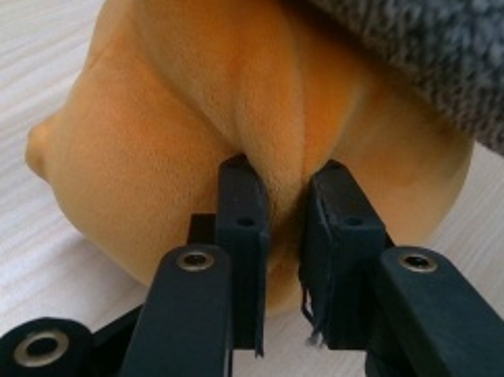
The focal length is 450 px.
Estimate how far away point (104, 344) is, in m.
0.065
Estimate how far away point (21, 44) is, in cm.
24.3
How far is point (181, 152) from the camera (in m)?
0.100
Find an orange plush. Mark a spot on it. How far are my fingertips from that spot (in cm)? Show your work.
Where the fingertips would meet: pixel (279, 199), depth: about 11.4 cm
Orange plush: pixel (222, 75), depth: about 9.2 cm
Forward = object depth - fingertip depth = 9.2 - 11.4 = -2.2 cm
Right of the fingertips: about -1.3 cm
Down from the fingertips: about -2.7 cm
Distance = sqrt(forward^2 + right^2 + down^2) = sqrt((-2.2)^2 + (-1.3)^2 + (-2.7)^2) = 3.7 cm
